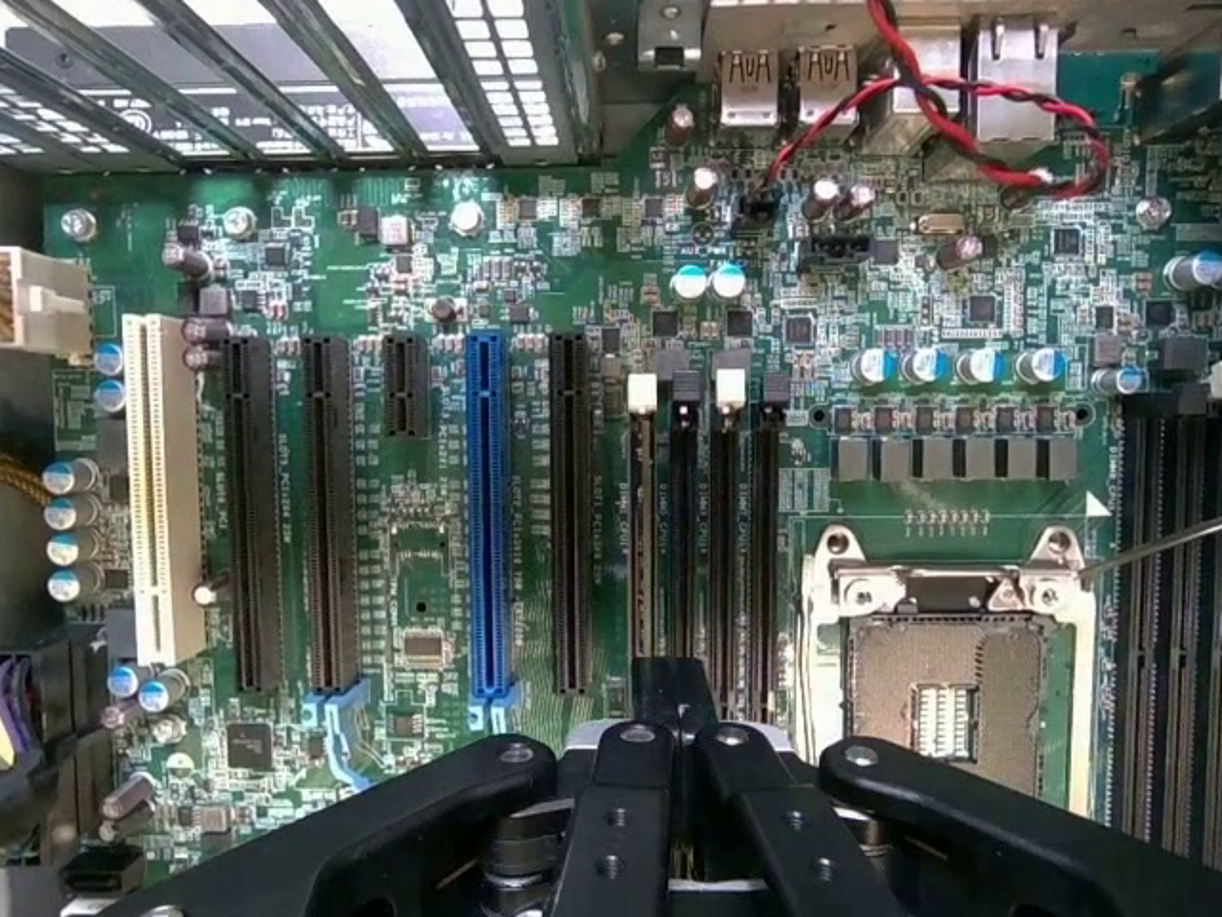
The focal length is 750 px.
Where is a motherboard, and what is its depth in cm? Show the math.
Pixel: (447, 444)
Endpoints: (54, 500), (1125, 434)
Span in pixels = √((1125 − 54)² + (500 − 434)²) = 1073 px
Actual span ≈ 27.1 cm
Depth = focal length × actual span / span in pixels = 750 × 27.1 / 1073 = 18.9 cm
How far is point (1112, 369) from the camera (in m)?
0.19
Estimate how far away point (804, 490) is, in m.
0.19
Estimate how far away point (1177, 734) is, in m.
0.19
